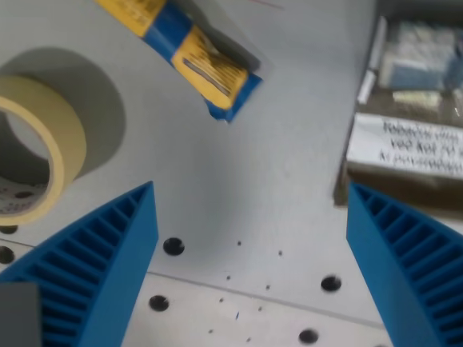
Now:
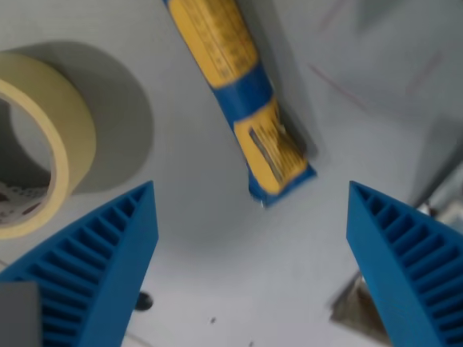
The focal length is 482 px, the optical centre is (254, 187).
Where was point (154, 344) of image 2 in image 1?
[201, 280]
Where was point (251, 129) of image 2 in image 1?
[184, 58]
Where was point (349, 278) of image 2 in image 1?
[338, 163]
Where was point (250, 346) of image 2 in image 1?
[280, 255]
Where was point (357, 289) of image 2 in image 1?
[347, 171]
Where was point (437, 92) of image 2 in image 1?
out of view
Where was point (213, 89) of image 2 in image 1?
[142, 38]
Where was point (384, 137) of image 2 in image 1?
[308, 26]
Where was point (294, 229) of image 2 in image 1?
[270, 138]
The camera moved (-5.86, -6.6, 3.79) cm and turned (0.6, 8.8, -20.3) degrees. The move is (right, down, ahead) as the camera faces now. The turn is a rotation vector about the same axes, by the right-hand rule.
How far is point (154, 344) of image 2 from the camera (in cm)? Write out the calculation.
In image 1: (201, 280)
Lens distortion: small
Without the rotation = (201, 280) rotated by (-0.6, -8.8, 20.3) degrees = (94, 250)
Parallax in y = 250 - 344 = -94 px
Pixels from centre = 250 - 187 = 63 px
Depth = (focal length × move down - pixels from centre × move ahead) / parallax = (482 × (-6.6) - 63 × 3.79) / (-94) = (-3181.2 - 238.77) / (-94) = -3419.97 / (-94) = 36.4 cm
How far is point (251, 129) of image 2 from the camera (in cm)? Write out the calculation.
In image 1: (184, 58)
Lens distortion: small
Without the rotation = (184, 58) rotated by (-0.6, -8.8, 20.3) degrees = (158, 30)
Parallax in y = 30 - 129 = -99 px
Pixels from centre = 30 - 187 = -157 px
Depth = (focal length × move down - pixels from centre × move ahead) / parallax = (482 × (-6.6) - (-157) × 3.79) / (-99) = (-3181.2 - (-595.03)) / (-99) = -2586.17 / (-99) = 26.1 cm
